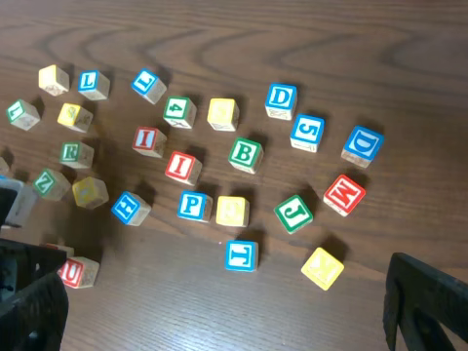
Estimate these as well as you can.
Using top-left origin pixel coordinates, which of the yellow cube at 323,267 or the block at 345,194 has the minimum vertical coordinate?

The block.

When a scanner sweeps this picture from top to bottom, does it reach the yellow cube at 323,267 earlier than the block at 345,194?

No.

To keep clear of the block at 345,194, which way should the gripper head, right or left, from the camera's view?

Left.

